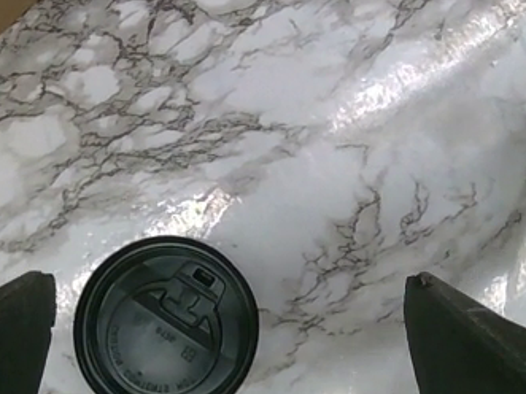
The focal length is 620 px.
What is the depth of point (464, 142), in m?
0.355
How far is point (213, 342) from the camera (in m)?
0.320
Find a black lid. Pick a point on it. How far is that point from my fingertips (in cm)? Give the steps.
Where the fingertips would meet: pixel (227, 286), depth ~ 14.9 cm
Black lid: pixel (166, 328), depth ~ 32.0 cm
Forward = object depth - fingertip depth = 32.0 - 14.9 = 17.1 cm
Right of the fingertips ~ -3.9 cm
Down from the fingertips ~ 4.3 cm
Total distance = sqrt(forward**2 + right**2 + down**2) = sqrt(17.1**2 + (-3.9)**2 + 4.3**2) = 18.1 cm
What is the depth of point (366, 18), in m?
0.357
